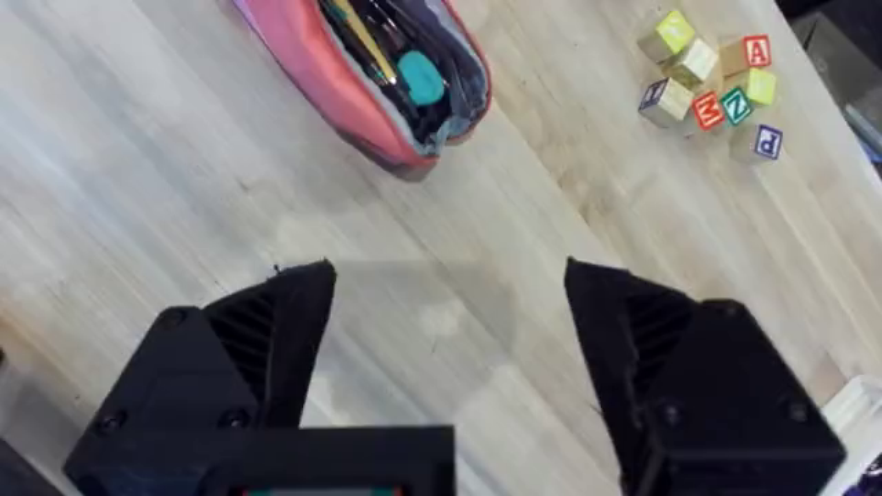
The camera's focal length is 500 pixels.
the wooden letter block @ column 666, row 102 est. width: 4.2 centimetres
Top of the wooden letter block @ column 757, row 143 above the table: 3.1 centimetres
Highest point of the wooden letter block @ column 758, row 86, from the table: 3.0 centimetres
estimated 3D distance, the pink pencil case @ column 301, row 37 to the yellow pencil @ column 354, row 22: 5.9 centimetres
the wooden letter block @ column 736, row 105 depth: 47.5 centimetres
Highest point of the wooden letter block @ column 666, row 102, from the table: 3.0 centimetres
